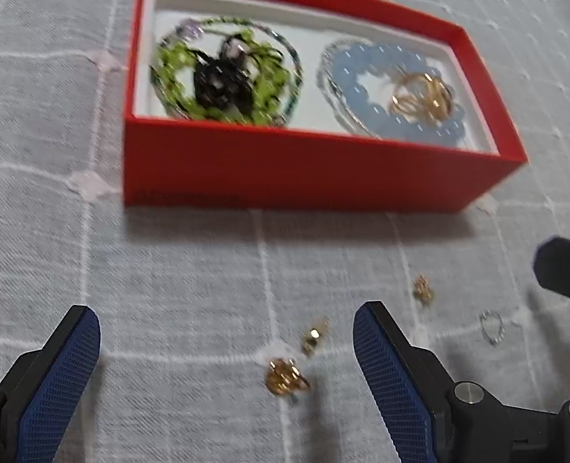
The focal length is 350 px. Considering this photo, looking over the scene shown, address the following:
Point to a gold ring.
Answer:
[283, 379]

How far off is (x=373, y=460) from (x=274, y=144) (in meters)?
0.130

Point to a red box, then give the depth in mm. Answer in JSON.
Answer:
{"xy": [286, 164], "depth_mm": 148}

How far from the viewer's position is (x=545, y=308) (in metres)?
0.215

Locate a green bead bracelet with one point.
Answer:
[184, 78]

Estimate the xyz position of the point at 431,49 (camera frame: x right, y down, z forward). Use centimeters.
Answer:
(8.6, -10.0, 20.9)

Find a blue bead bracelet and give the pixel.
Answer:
[353,83]

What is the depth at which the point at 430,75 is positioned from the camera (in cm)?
18.2

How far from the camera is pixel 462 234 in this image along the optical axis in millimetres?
216

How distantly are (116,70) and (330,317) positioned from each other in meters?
0.154

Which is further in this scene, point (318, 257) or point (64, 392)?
point (318, 257)

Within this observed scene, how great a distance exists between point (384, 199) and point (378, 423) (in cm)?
10.0

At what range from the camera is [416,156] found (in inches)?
6.12

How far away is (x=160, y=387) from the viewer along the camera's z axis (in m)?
0.135

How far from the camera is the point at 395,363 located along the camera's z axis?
0.309 ft

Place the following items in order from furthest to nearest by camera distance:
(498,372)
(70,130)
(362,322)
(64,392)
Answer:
(498,372), (70,130), (362,322), (64,392)

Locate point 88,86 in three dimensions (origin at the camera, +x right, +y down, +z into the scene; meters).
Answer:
(-0.092, -0.068, 0.173)

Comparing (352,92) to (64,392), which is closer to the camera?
(64,392)

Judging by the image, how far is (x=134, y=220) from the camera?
15.8 centimetres

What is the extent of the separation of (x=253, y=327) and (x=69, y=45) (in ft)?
0.544

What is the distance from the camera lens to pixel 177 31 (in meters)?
0.155

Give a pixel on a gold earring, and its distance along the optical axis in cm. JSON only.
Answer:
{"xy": [423, 290], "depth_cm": 19.2}
